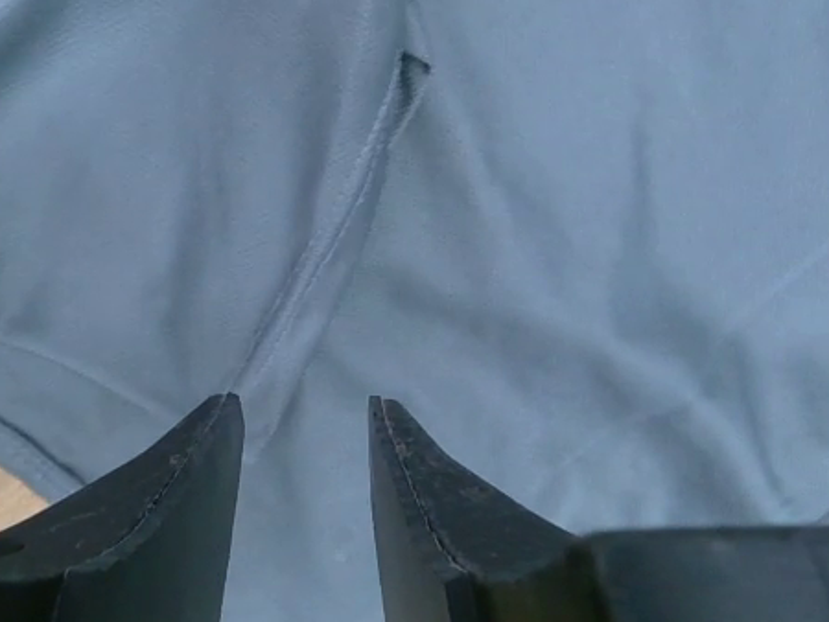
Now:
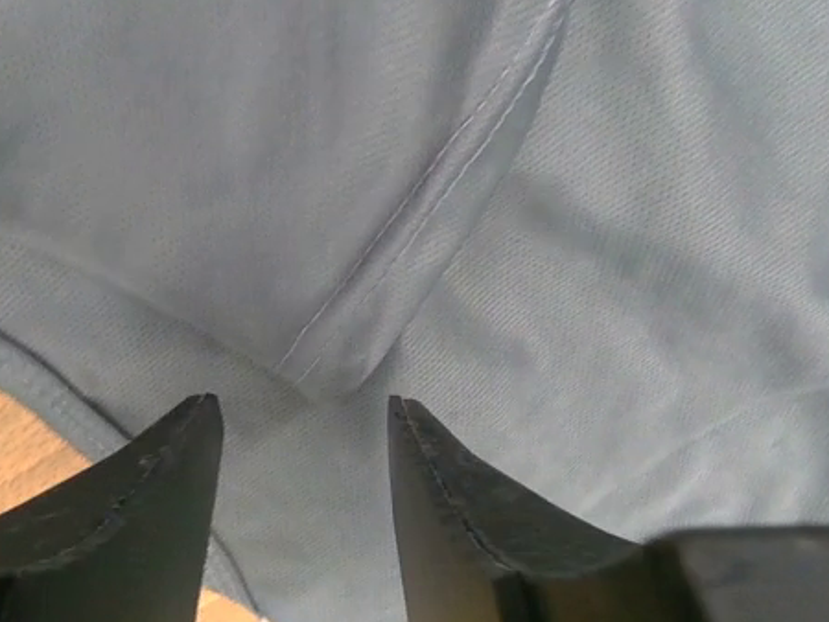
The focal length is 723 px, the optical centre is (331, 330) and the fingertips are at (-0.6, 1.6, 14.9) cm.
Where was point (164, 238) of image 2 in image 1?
[111, 332]
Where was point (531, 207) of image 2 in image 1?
[394, 292]
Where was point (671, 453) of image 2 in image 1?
[548, 480]
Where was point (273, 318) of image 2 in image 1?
[196, 388]
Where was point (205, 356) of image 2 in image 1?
[146, 423]
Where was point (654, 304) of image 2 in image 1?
[504, 357]
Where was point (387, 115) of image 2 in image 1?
[262, 231]
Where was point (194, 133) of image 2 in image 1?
[127, 253]
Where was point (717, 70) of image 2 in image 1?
[510, 183]
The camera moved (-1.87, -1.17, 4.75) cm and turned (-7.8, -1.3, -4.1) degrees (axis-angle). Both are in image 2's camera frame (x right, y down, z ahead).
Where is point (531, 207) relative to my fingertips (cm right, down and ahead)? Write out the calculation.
In image 1: (394, 292)
Lens distortion: small
With the camera's turn undone = (394, 292) rotated by (7.8, 1.3, 4.1) degrees = (418, 197)
Disparity in x = 418 - 531 = -113 px
Pixels from centre = 418 - 331 = 87 px
Depth = (focal length * move right - pixels from centre * move ahead) / disparity = (723 * (-1.87) - 87 * 4.75) / (-113) = (-1352.01 - 413.25) / (-113) = -1765.26 / (-113) = 15.6 cm
Right of the camera = (x - centre x) * depth / focal length = (531 - 331) * 15.6 / 723 = 4.3 cm
Down from the camera = (y - centre y) * depth / focal length = (207 - 330) * 15.6 / 723 = -2.7 cm
From the fingertips = (right, down, depth) - fingertips = (4.3, -2.7, 15.6) - (-0.6, 1.6, 14.9) = (4.9, -4.3, 0.7) cm
If I closed now, would that point be between the fingertips? no
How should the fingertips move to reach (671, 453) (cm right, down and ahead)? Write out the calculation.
In image 1: (548, 480)
Lens distortion: small
With the camera's turn undone = (548, 480) rotated by (7.8, 1.3, 4.1) degrees = (554, 396)
Disparity in x = 554 - 671 = -117 px
Pixels from centre = 554 - 331 = 223 px
Depth = (focal length * move right - pixels from centre * move ahead) / disparity = (723 * (-1.87) - 223 * 4.75) / (-117) = (-1352.01 - 1059.25) / (-117) = -2411.26 / (-117) = 20.6 cm
Right of the camera = (x - centre x) * depth / focal length = (671 - 331) * 20.6 / 723 = 9.7 cm
Down from the camera = (y - centre y) * depth / focal length = (453 - 330) * 20.6 / 723 = 3.5 cm
From the fingertips = (right, down, depth) - fingertips = (9.7, 3.5, 20.6) - (-0.6, 1.6, 14.9) = (10.3, 1.9, 5.7) cm
If I closed now, would that point be between the fingertips? no
